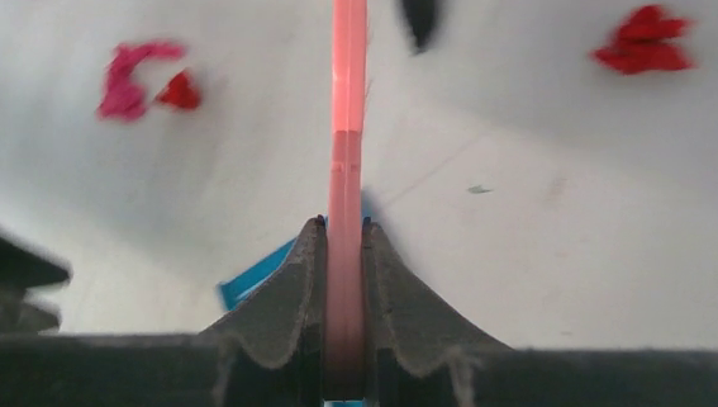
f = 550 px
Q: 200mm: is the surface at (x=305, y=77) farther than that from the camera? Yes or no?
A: yes
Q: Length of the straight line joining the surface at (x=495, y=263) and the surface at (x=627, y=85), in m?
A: 0.133m
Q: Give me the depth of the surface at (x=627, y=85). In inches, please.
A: 12.9in
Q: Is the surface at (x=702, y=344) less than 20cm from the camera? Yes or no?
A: no
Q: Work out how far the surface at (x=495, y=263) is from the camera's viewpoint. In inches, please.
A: 13.3in
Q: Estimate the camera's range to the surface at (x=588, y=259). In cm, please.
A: 31.8cm
